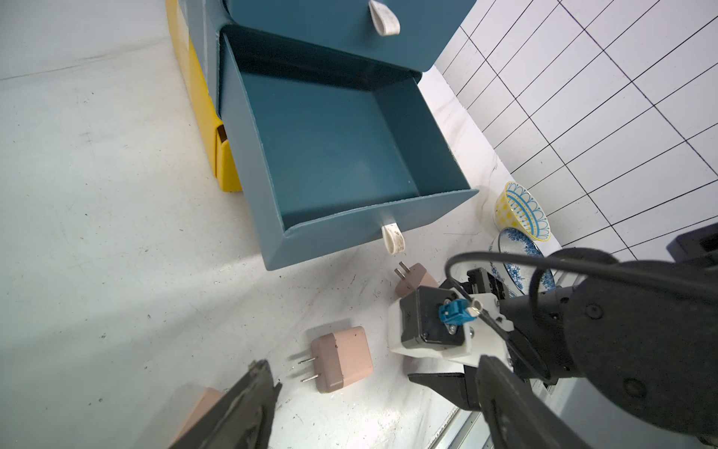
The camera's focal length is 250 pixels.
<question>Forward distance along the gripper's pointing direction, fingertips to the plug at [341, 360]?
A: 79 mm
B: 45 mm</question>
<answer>A: 79 mm</answer>
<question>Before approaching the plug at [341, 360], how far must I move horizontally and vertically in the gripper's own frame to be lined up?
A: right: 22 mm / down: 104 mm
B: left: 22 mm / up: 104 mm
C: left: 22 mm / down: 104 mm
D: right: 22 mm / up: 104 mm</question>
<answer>C: left: 22 mm / down: 104 mm</answer>
